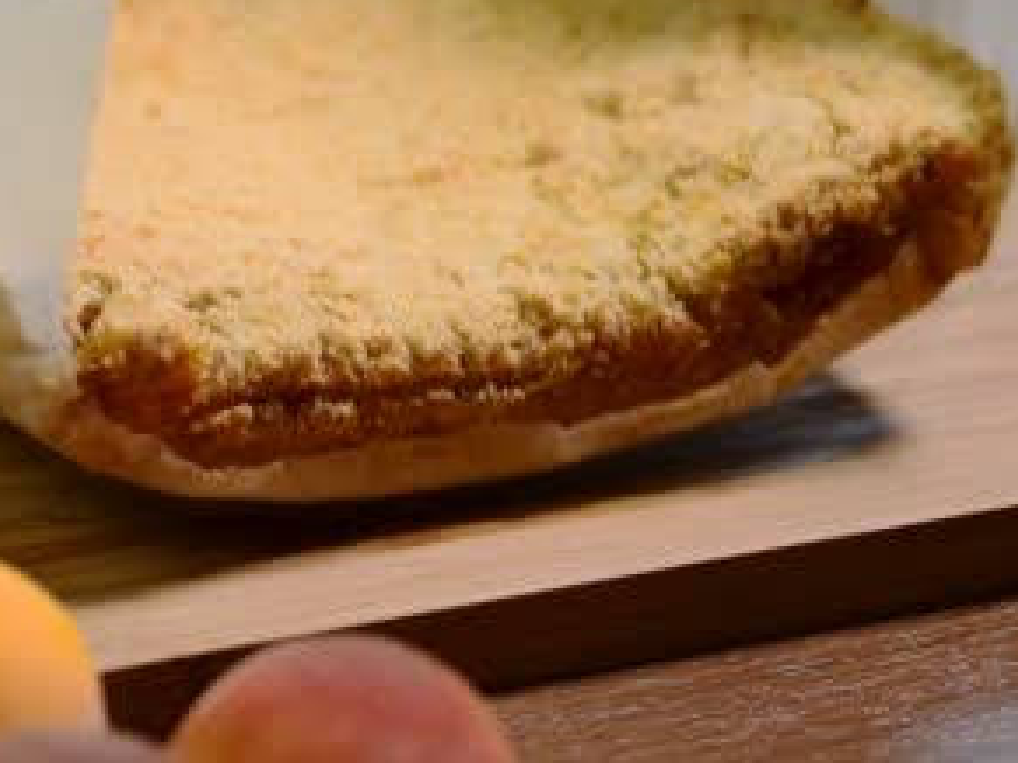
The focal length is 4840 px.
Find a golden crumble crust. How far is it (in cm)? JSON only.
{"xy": [498, 155], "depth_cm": 111.0}
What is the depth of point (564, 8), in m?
1.18
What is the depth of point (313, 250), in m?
1.06
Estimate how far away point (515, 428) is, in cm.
104.6
